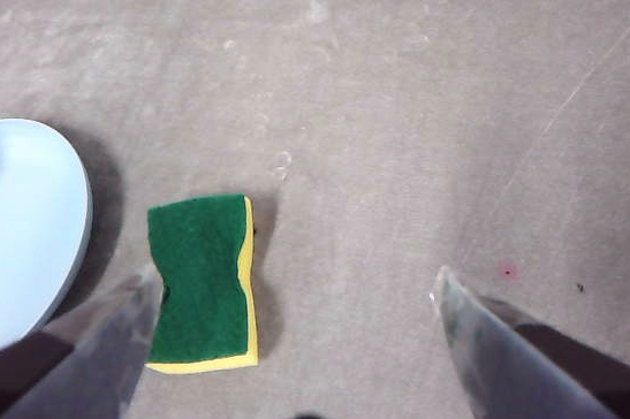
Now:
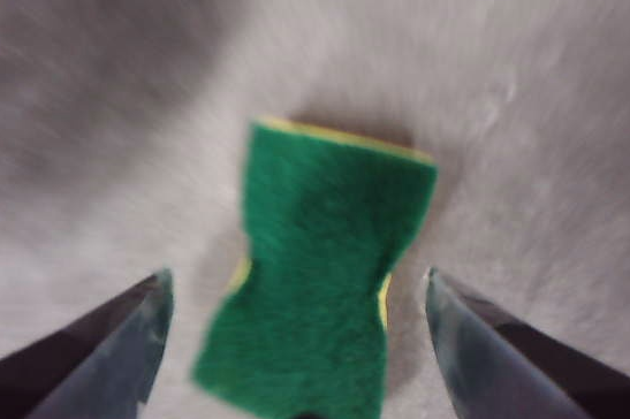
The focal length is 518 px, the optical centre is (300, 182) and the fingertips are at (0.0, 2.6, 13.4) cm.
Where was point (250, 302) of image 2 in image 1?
[166, 300]
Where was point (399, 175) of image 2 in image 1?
[225, 205]
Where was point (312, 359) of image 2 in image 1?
[202, 313]
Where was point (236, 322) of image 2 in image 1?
[162, 314]
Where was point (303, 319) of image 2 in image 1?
[193, 295]
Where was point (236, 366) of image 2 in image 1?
[162, 336]
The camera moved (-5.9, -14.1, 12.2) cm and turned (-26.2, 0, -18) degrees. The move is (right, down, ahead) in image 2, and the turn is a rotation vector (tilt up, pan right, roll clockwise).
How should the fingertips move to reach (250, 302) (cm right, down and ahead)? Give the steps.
Match in image 1: (166, 300)
Lens distortion: small
Corrected for the turn = (166, 300) rotated by (26.2, 0, 18) degrees = (171, 14)
Parallax in y = 14 - 302 = -288 px
Pixels from centre = 14 - 182 = -168 px
Depth = (focal length × move down - pixels from centre × move ahead) / parallax = (518 × (-14.1) - (-168) × 12.2) / (-288) = (-7303.8 - (-2049.6)) / (-288) = -5254.2 / (-288) = 18.2 cm
Right of the camera = (x - centre x) × depth / focal length = (250 - 300) × 18.2 / 518 = -1.8 cm
Down from the camera = (y - centre y) × depth / focal length = (302 - 182) × 18.2 / 518 = 4.2 cm
Offset = (right, down, depth) - fingertips = (-1.8, 4.2, 18.2) - (0.0, 2.6, 13.4) = (-1.8, 1.6, 4.8) cm
Between the fingers? no
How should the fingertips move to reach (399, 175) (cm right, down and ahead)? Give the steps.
Match in image 1: (225, 205)
Lens distortion: small
Corrected for the turn = (225, 205) rotated by (26.2, 0, 18) degrees = (254, -69)
Parallax in y = -69 - 175 = -244 px
Pixels from centre = -69 - 182 = -251 px
Depth = (focal length × move down - pixels from centre × move ahead) / parallax = (518 × (-14.1) - (-251) × 12.2) / (-244) = (-7303.8 - (-3062.2)) / (-244) = -4241.6 / (-244) = 17.4 cm
Right of the camera = (x - centre x) × depth / focal length = (399 - 300) × 17.4 / 518 = 3.3 cm
Down from the camera = (y - centre y) × depth / focal length = (175 - 182) × 17.4 / 518 = -0.2 cm
Offset = (right, down, depth) - fingertips = (3.3, -0.2, 17.4) - (0.0, 2.6, 13.4) = (3.3, -2.8, 4.0) cm
Between the fingers? no
